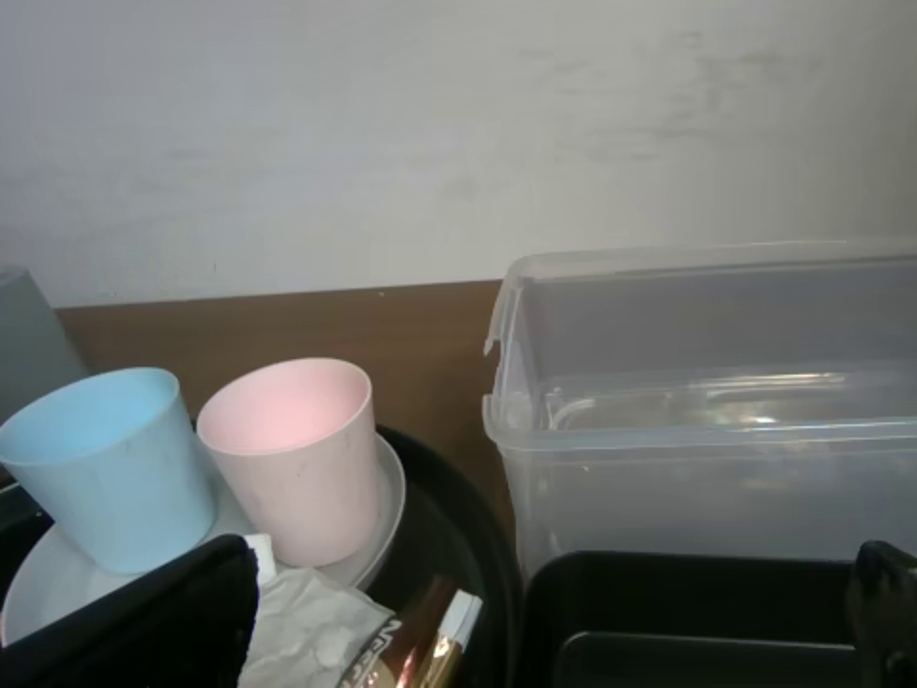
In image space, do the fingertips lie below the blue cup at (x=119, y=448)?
Yes.
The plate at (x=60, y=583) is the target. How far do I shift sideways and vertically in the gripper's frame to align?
The gripper should go 24.2 centimeters left and 16.3 centimeters down.
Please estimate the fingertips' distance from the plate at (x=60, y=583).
The gap is 33.0 centimeters.
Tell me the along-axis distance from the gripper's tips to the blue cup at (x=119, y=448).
Estimated 14.9 centimeters.
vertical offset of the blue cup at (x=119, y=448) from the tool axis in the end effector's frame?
Go 8.0 centimeters down.
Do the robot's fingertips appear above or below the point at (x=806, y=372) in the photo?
The robot's fingertips appear below the point at (x=806, y=372) in the photo.
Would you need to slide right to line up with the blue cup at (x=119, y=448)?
No
